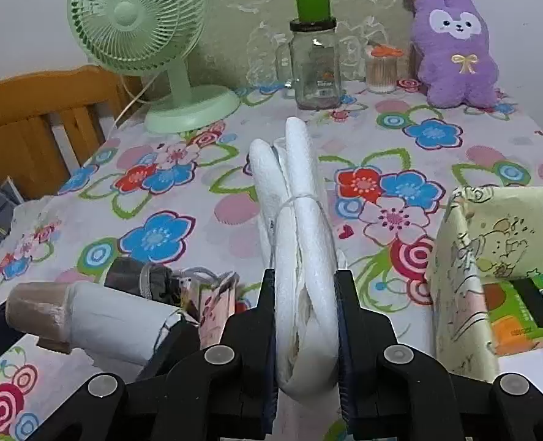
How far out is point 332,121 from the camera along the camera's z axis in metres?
0.53

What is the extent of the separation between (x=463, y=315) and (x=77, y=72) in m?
0.82

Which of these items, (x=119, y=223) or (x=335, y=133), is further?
(x=335, y=133)

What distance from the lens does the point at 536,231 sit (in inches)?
8.26

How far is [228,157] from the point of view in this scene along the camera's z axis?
494 millimetres

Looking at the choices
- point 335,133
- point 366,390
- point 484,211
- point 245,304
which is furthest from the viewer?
point 335,133

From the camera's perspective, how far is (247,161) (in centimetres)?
47.6

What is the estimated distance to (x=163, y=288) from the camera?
0.823 ft

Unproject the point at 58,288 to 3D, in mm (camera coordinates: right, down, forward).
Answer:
(-94, 31, 145)

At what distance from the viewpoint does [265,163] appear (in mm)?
124

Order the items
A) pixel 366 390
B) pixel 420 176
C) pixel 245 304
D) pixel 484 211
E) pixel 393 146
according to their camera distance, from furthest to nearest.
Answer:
pixel 393 146 → pixel 420 176 → pixel 245 304 → pixel 484 211 → pixel 366 390

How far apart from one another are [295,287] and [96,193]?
0.46 m

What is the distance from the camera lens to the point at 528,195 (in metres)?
0.20

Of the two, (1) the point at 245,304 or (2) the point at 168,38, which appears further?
(2) the point at 168,38

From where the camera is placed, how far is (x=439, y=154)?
0.42 meters

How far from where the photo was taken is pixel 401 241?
1.065ft

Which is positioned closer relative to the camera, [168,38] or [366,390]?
[366,390]

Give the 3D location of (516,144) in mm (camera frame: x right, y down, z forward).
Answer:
(325, -96, 418)

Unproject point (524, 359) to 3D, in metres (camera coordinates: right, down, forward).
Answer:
(0.166, 0.099, 0.200)

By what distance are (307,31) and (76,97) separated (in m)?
0.54

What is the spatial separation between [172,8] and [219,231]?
0.30m

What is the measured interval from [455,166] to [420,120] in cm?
13.1

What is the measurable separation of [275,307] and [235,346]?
16mm
